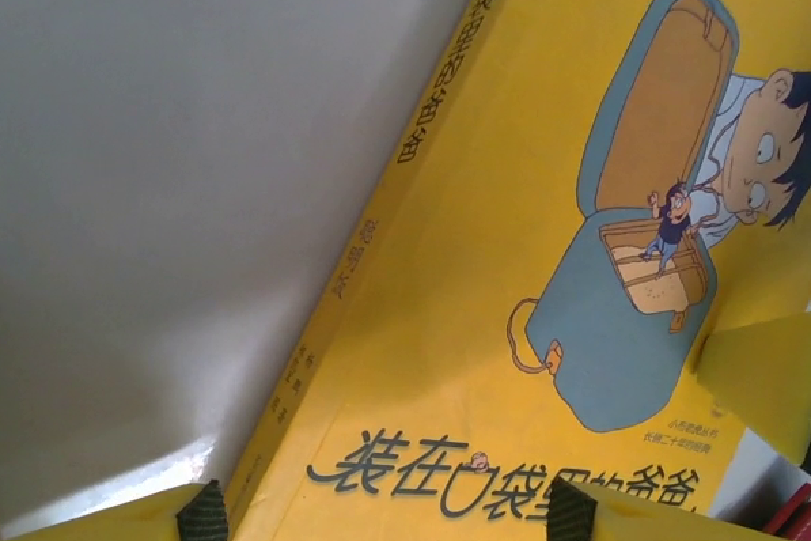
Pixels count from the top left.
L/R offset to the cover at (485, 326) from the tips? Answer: Right: 2.1 centimeters
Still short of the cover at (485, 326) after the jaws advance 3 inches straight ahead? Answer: No
